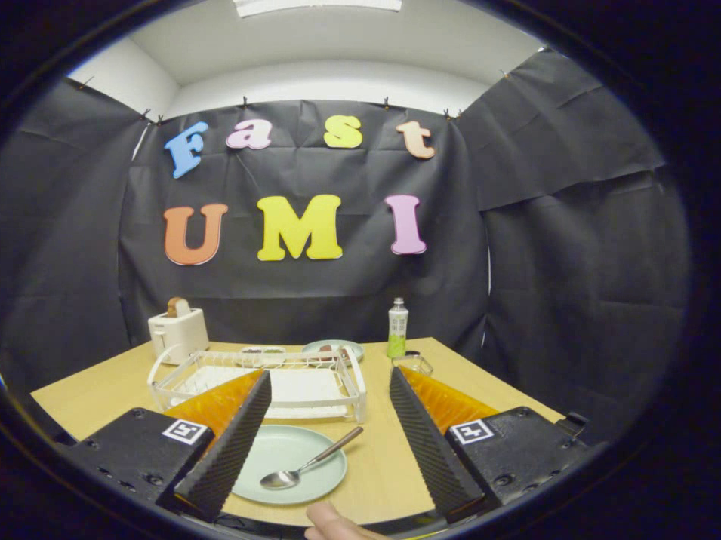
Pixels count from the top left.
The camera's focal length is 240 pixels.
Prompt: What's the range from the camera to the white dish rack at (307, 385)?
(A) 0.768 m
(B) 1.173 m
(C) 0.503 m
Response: C

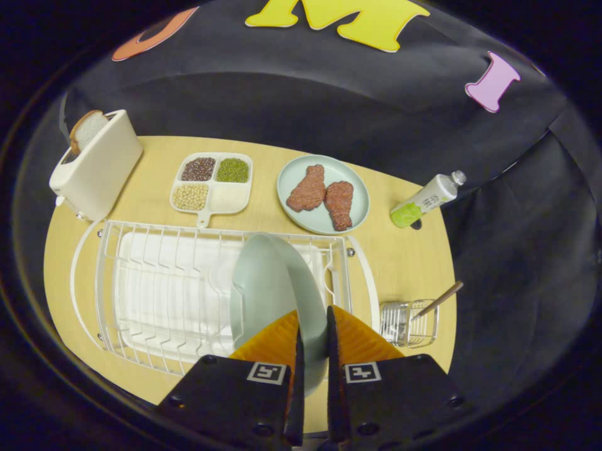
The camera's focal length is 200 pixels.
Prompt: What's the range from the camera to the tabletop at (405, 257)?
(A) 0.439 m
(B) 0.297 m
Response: A

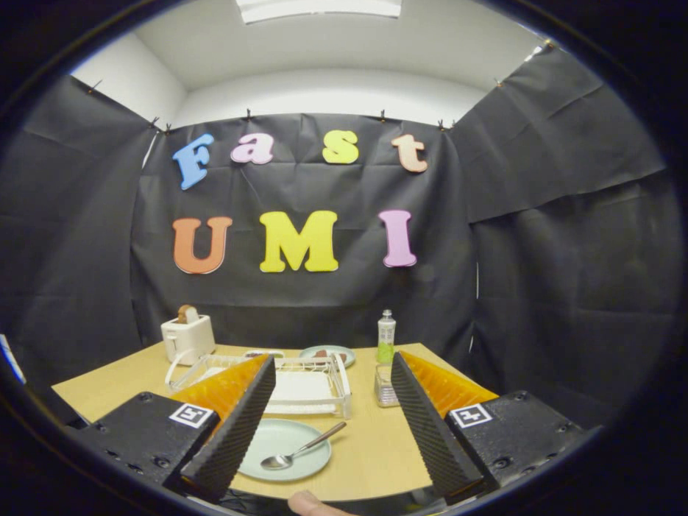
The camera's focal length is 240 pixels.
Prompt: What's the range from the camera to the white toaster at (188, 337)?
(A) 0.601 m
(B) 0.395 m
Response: A

